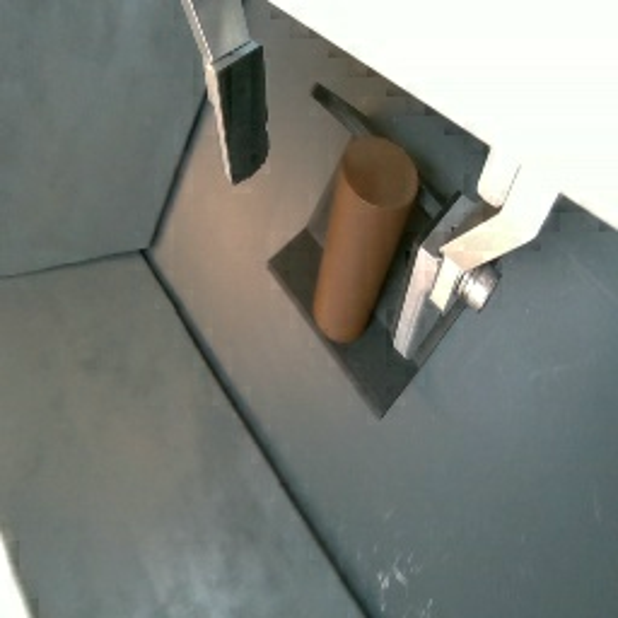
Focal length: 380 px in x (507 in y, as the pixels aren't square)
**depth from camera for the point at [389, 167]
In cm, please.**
19.3 centimeters.

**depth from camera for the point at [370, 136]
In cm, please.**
20.1 centimeters.

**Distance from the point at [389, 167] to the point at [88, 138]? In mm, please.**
301 millimeters.

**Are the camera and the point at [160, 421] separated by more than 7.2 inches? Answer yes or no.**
Yes.

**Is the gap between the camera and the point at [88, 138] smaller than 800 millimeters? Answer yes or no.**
Yes.

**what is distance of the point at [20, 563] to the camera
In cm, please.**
31.5 centimeters.

